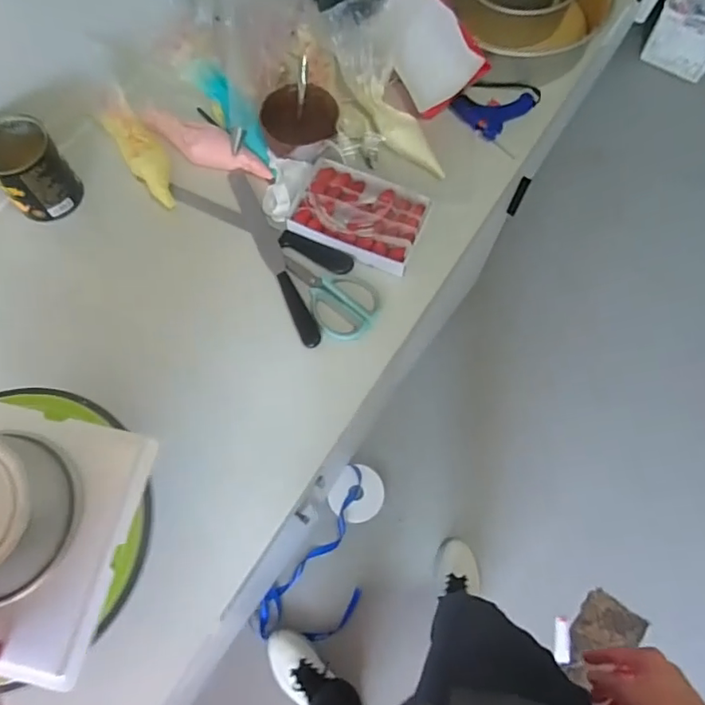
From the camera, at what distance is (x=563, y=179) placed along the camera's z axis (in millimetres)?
2086

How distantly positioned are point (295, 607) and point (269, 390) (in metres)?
1.05

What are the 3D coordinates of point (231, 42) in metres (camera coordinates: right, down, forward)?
(-0.189, -0.483, 0.843)

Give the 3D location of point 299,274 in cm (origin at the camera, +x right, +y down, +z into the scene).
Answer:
(-7.8, -11.4, 79.2)

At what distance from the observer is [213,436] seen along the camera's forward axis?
2.254 feet

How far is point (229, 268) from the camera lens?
793mm

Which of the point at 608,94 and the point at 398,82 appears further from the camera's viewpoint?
the point at 608,94

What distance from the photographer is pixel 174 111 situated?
882 mm

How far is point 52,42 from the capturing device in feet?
2.77

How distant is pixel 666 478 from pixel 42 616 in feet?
5.27

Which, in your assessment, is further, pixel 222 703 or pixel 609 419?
pixel 609 419

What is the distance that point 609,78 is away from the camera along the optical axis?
200.6cm

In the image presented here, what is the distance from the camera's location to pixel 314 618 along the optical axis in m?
1.55

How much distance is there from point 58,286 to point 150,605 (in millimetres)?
448

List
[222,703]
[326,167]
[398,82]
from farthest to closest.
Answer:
[222,703] → [398,82] → [326,167]

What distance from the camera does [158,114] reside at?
0.86 metres

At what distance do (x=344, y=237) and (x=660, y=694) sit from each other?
63.3cm

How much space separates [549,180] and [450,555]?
4.824 ft

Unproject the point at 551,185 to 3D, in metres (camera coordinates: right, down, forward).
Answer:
(0.754, -0.634, 2.076)

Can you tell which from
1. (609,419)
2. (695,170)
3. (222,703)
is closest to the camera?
(222,703)

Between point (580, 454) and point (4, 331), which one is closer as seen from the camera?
point (4, 331)

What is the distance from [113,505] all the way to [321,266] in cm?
41.9

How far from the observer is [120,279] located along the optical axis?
0.78m
